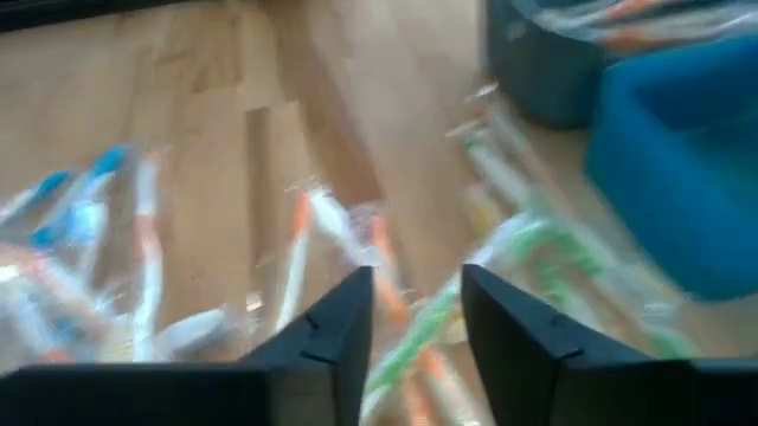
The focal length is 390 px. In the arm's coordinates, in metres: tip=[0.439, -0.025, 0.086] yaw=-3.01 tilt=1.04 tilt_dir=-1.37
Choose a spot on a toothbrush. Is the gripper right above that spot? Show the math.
Toothbrush: pixel (38, 193)
Spot straight below the gripper: (431, 361)
Offset right in the picture ≈ -0.252 m
Offset up in the picture ≈ 0.114 m
Picture right, in the arm's axes = (cos(yaw), sin(yaw)) = (cos(-3.01), sin(-3.01)) = (-0.991, -0.131)
Picture up, in the arm's axes = (-sin(yaw), cos(yaw)) = (0.131, -0.991)
Move = offset right * picture right + offset up * picture up = -0.252 * (-0.991, -0.131) + 0.114 * (0.131, -0.991) = (0.265, -0.080) m
Target = tip + move = (0.439, -0.025) + (0.265, -0.080) = (0.704, -0.105) m
Distance to move = sqrt(0.265^2 + (-0.080)^2) = 0.277 m
Lined up (within 0.02 m)? 0.277 >= 0.02, so no
